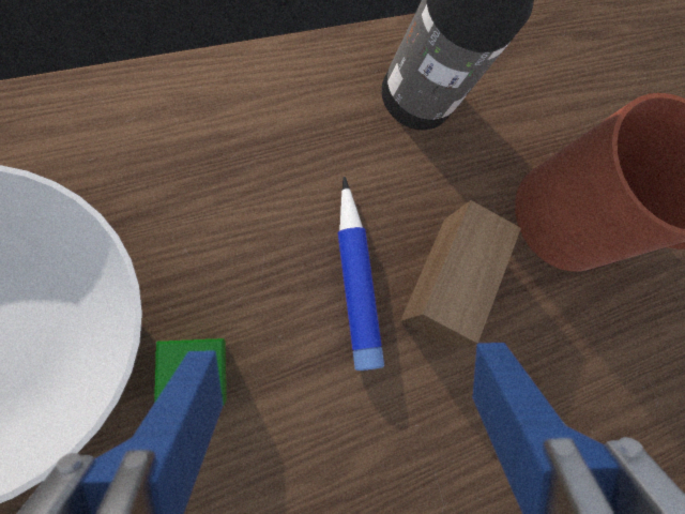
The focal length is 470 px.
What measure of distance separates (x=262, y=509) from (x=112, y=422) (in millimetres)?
93

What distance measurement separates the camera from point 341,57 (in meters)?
0.332

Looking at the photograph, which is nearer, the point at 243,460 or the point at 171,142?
the point at 243,460

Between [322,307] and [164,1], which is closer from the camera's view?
[322,307]

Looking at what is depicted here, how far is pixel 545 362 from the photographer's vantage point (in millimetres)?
310

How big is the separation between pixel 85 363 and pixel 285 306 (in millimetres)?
110

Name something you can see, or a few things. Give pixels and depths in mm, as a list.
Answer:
- mug (595,197): 260 mm
- bottle (447,56): 257 mm
- block (461,275): 269 mm
- marker (359,286): 278 mm

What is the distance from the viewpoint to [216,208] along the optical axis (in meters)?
0.288

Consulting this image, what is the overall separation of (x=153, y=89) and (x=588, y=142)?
0.869ft

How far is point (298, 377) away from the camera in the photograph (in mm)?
275

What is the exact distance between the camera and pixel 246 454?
0.260m

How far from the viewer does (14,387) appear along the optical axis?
241 mm

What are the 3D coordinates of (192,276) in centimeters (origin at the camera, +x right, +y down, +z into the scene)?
(-8.8, 1.2, 27.6)

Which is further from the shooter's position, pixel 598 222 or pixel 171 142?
pixel 171 142

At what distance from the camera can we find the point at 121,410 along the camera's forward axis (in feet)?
0.828

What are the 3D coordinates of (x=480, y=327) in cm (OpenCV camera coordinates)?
(7.7, 3.9, 26.4)

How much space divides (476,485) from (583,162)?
0.200 meters

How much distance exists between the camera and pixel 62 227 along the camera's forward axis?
0.251 metres
